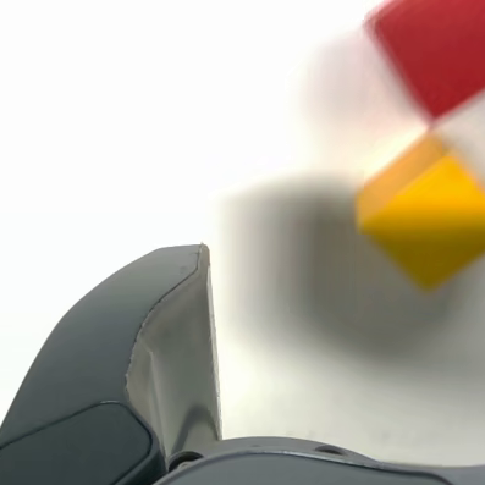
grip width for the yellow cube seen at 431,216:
51 mm.
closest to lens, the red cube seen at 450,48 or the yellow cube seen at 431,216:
The red cube.
